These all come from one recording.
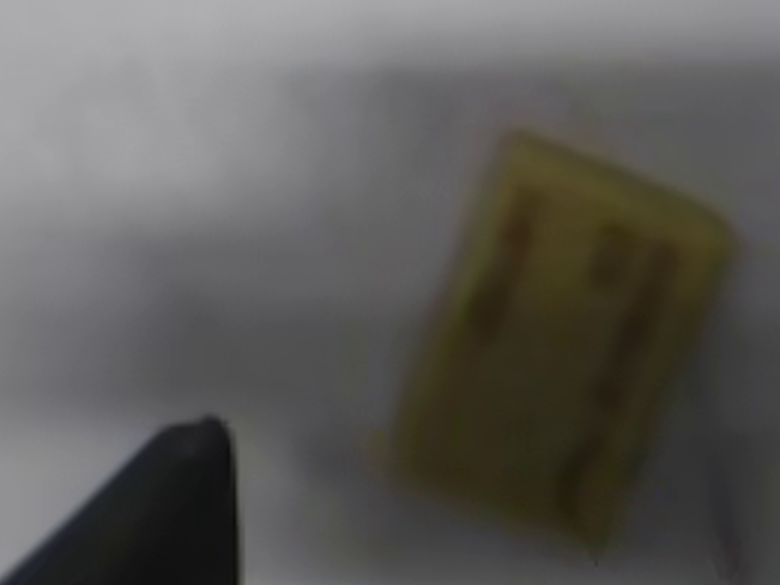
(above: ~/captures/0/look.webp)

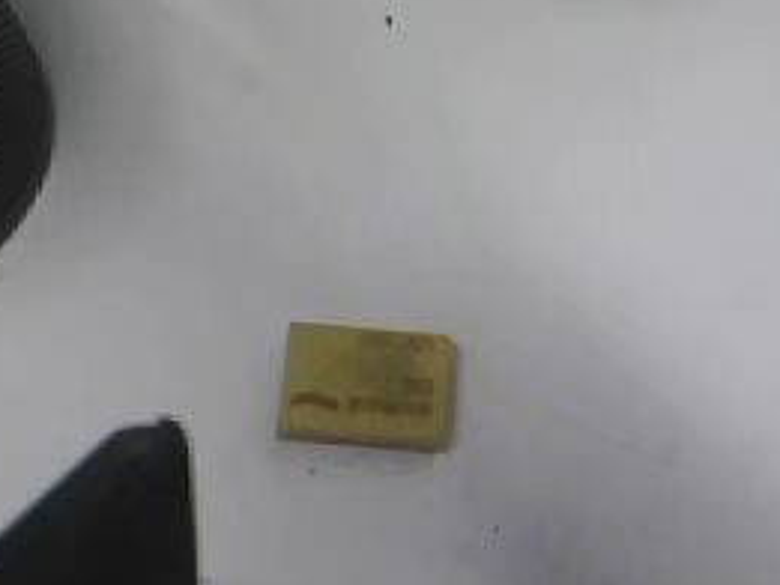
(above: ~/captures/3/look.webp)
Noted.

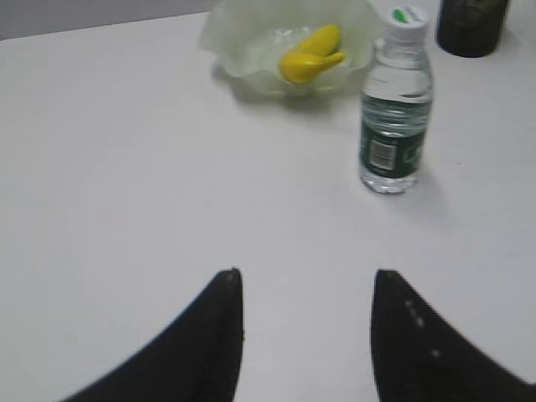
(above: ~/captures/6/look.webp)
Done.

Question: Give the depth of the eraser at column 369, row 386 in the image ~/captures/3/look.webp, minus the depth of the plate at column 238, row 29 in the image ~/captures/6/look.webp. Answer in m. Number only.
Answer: -0.326

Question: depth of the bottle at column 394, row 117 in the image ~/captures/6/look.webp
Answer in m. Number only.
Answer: 0.385

